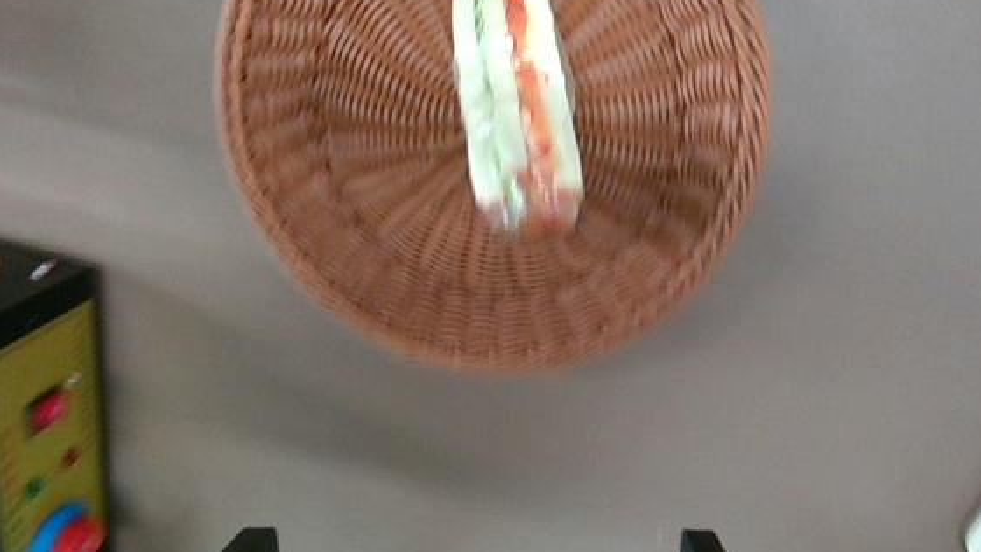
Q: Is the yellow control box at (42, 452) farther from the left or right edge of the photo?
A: right
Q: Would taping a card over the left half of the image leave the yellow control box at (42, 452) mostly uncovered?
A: no
